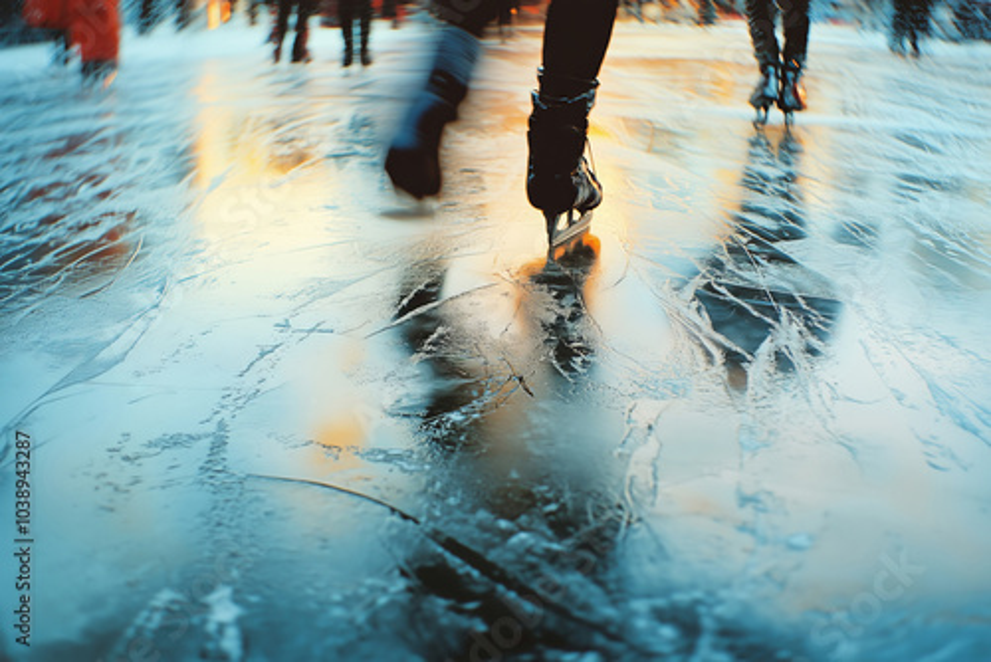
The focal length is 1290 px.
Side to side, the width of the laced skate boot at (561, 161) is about ten centimetres.
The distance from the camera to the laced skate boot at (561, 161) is two hundred eighteen centimetres.
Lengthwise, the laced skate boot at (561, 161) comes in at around twenty-nine centimetres.
